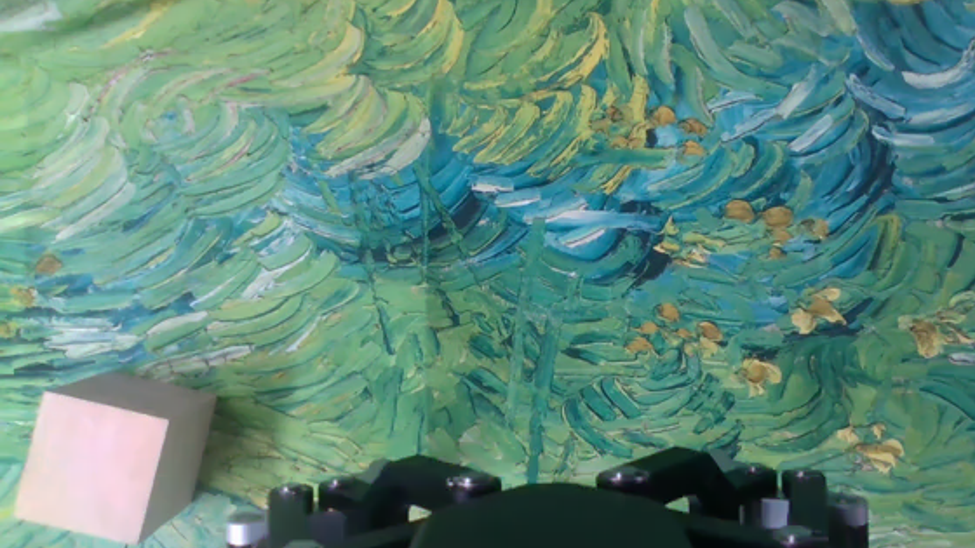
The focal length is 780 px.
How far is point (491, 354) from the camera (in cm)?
41.7
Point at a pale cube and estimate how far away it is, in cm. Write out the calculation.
Location: (107, 454)
Opposite edges: (31, 437), (197, 475)
Apparent span = sqrt((197 - 31)^2 + (475 - 437)^2) = 170 px
True span: about 7.8 cm
Depth = focal length * true span / apparent span = 780 * 7.8 / 170 = 35.8 cm
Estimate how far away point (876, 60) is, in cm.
42.2
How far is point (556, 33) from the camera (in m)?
0.418
